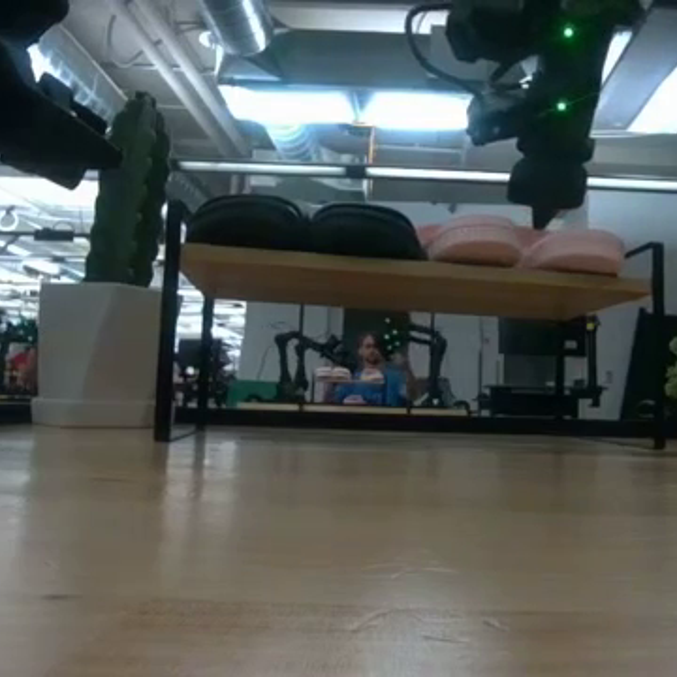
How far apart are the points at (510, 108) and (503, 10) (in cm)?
7.6
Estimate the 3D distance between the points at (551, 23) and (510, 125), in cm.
8.6
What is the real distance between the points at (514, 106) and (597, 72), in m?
0.072
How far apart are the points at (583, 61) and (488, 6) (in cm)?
9.0
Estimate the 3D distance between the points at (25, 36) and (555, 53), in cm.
37.0
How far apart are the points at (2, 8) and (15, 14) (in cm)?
0.9
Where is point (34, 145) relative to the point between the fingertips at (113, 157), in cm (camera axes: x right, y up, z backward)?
-3.6, 0.2, 1.3
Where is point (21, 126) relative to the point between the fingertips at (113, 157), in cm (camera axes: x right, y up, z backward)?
-4.4, 1.3, 1.2
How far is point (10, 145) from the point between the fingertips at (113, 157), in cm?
5.0
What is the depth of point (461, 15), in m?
0.509
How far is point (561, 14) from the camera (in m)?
0.479
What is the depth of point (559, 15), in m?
0.479
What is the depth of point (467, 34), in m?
0.516
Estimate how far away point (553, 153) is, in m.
0.542
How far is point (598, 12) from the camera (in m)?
0.466
